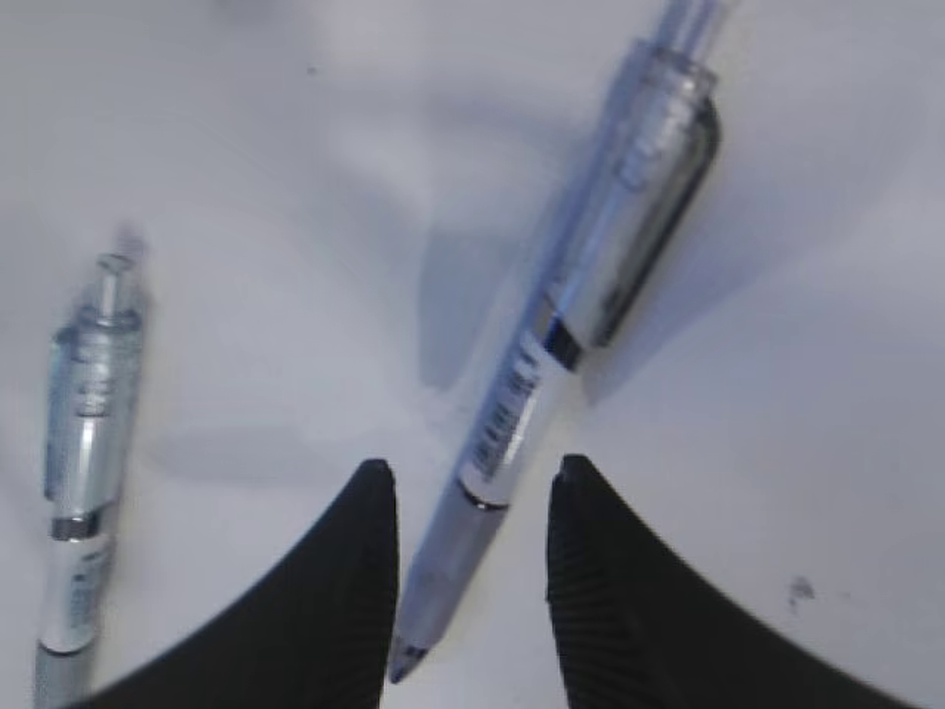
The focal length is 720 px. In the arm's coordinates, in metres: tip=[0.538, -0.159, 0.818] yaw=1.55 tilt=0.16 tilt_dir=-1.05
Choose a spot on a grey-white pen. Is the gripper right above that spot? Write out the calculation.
Grey-white pen: pixel (510, 429)
Going straight down, the gripper lands at: (477, 430)
Gap right in the picture: about 0.006 m
Gap up in the picture: about 0.002 m
Picture right, in the arm's axes = (cos(yaw), sin(yaw)) = (cos(1.55), sin(1.55)) = (0.021, 1.000)
Picture up, in the arm's axes = (-sin(yaw), cos(yaw)) = (-1.000, 0.021)
Move = gap right * picture right + gap up * picture up = 0.006 * (0.021, 1.000) + 0.002 * (-1.000, 0.021) = (-0.002, 0.006) m
Goal = tip + move = (0.538, -0.159) + (-0.002, 0.006) = (0.536, -0.153) m
Distance to move = sqrt((-0.002)^2 + 0.006^2) = 0.006 m
Lined up (within 0.02 m)? 0.006 < 0.02, so yes
